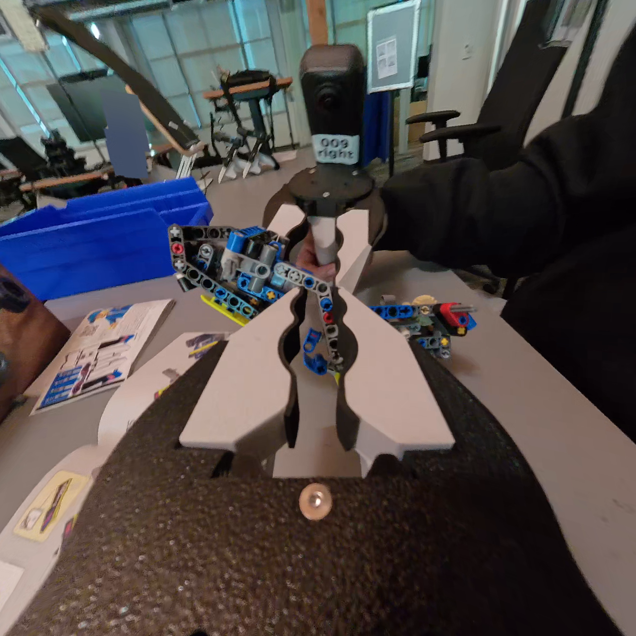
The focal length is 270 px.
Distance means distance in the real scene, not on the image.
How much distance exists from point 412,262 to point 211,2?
7.689m

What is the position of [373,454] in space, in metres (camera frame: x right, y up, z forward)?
(0.014, -0.036, 0.070)

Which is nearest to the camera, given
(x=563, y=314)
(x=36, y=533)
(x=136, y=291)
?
(x=36, y=533)

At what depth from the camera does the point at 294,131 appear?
15.690 feet

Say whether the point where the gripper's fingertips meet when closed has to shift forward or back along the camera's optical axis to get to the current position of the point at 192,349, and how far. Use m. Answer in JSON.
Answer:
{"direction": "forward", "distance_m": 0.113}

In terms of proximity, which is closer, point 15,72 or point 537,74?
point 537,74

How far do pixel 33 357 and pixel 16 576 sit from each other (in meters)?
0.217

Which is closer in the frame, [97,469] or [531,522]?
[531,522]

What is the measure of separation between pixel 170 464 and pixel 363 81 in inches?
9.34

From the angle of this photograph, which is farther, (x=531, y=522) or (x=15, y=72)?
(x=15, y=72)

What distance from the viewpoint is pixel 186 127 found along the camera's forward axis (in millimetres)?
1076

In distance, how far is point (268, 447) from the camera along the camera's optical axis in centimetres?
7.0

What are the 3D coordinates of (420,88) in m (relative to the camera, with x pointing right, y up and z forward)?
(1.577, 3.517, 4.091)

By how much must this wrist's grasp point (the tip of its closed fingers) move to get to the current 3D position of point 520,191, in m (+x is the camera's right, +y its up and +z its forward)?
(0.208, 0.116, 0.121)

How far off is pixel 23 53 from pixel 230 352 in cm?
853.7

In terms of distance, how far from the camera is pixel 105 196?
50.9cm

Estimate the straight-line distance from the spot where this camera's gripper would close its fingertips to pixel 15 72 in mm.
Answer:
8444

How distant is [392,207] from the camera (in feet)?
0.963

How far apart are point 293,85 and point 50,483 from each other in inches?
243.62

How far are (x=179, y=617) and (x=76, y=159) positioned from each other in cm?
373.2

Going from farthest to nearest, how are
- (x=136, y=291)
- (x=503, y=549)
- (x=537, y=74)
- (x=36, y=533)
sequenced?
(x=537, y=74), (x=136, y=291), (x=36, y=533), (x=503, y=549)

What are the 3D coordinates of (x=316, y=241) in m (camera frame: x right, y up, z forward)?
(-0.001, 0.072, 0.252)

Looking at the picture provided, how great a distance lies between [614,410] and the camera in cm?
17.2

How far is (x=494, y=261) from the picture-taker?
1.037 ft

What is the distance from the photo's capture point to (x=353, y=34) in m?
4.979

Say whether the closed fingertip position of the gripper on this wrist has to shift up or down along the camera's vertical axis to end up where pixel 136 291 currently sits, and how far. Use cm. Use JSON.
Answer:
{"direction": "up", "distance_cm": 2.5}

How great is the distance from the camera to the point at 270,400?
7.4 centimetres
